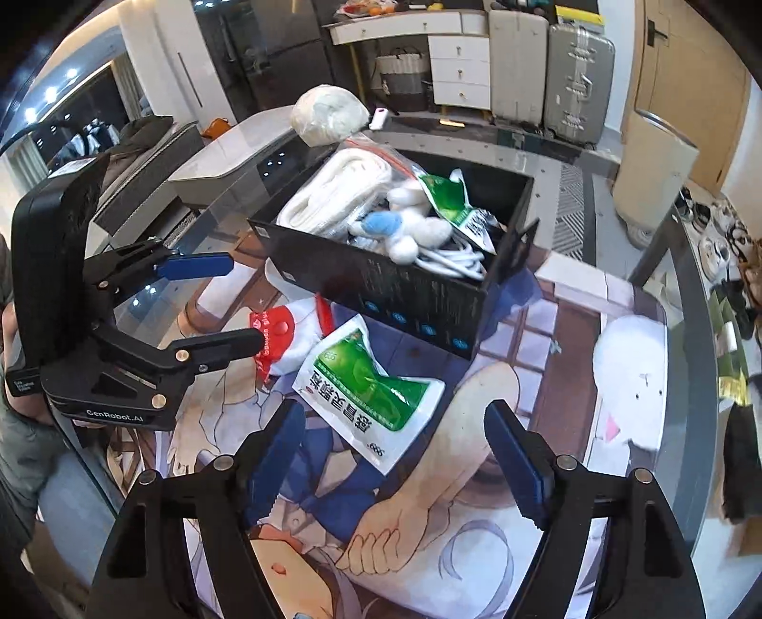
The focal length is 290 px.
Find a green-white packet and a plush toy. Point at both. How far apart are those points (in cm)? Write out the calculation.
Green-white packet: pixel (376, 411), depth ≈ 15.8 cm
Plush toy: pixel (403, 231), depth ≈ 13.7 cm
Offset in the image plane ≈ 9.4 cm
Depth offset = 15.8 − 13.7 = 2.1 cm
Straight-line distance = √(offset in the image plane² + depth offset²) = √(9.4² + 2.1²) = 9.6 cm
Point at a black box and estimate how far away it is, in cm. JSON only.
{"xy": [440, 310], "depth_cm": 15.1}
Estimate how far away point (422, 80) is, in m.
1.274
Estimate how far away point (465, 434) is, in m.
0.161
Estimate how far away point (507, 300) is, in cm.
20.3
